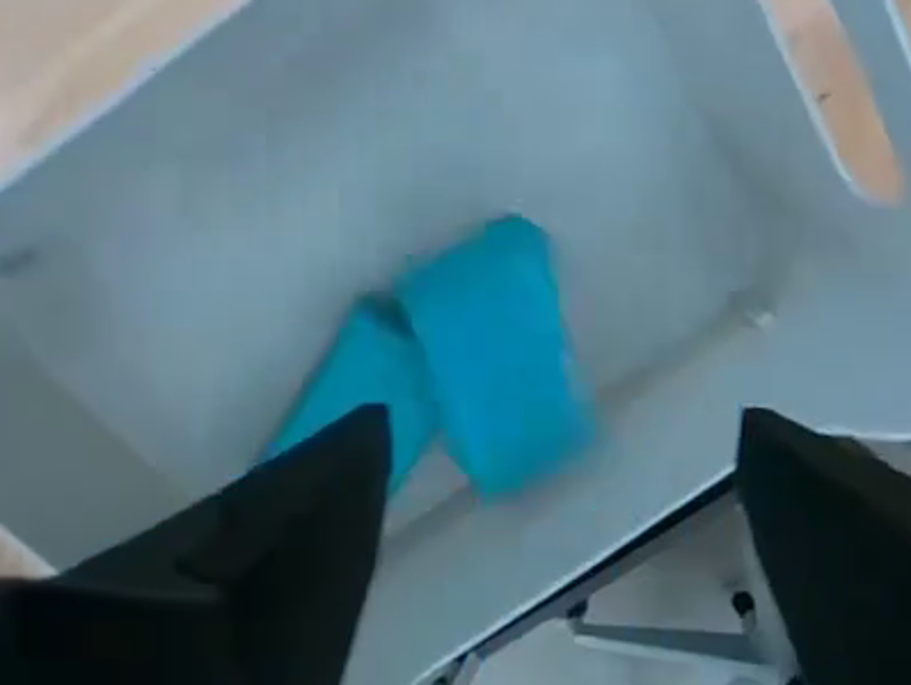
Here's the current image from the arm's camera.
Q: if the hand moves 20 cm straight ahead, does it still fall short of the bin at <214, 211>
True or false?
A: False.
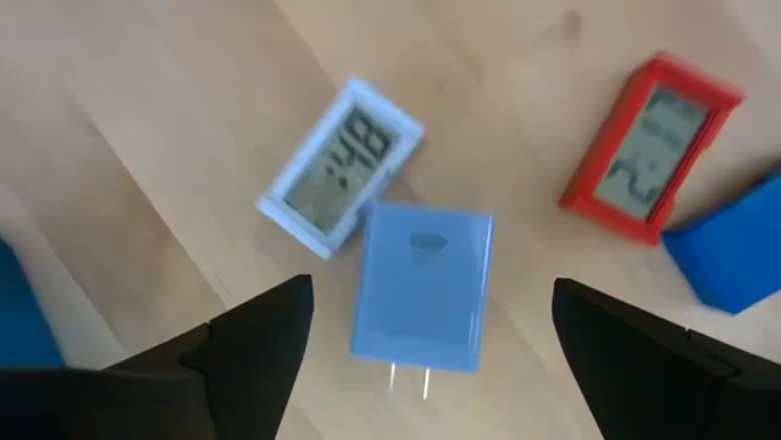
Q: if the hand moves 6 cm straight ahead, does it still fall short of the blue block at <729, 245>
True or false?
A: False.
